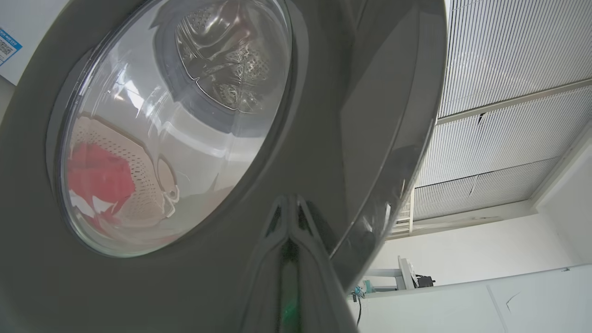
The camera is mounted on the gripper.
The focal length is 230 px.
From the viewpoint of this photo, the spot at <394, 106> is 10 centimeters away.
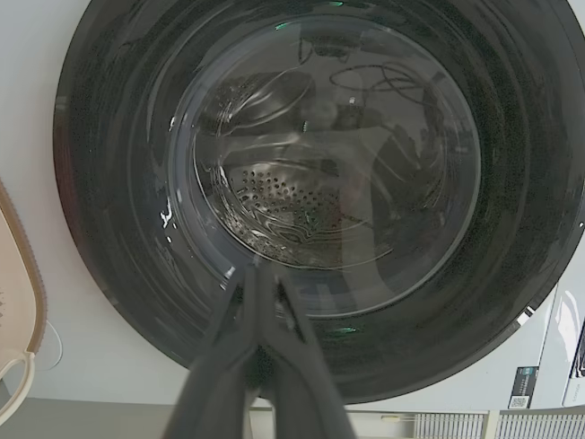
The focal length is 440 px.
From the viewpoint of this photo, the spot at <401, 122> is 38 centimeters away.
